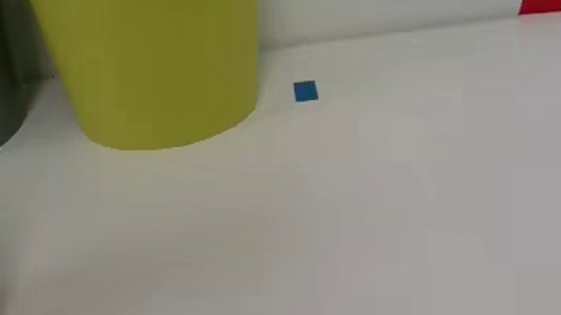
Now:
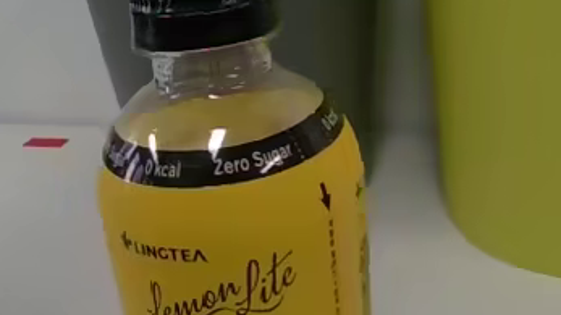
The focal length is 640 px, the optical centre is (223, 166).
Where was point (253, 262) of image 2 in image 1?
out of view
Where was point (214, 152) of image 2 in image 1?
out of view
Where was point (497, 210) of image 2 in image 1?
[95, 114]
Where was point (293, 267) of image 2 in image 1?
out of view
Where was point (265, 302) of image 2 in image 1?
out of view
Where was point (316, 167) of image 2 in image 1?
out of view
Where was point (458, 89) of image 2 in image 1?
[47, 33]
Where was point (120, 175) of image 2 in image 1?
out of view
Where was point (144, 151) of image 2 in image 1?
out of view
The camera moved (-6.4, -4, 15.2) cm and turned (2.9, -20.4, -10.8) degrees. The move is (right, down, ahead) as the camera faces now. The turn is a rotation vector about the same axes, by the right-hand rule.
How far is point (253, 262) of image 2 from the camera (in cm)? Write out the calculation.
Match in image 1: out of view, so can't triangulate
Depth by eye ≈ 12.5 cm
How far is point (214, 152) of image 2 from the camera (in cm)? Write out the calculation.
Match in image 1: out of view, so can't triangulate
Depth by eye ≈ 12.3 cm
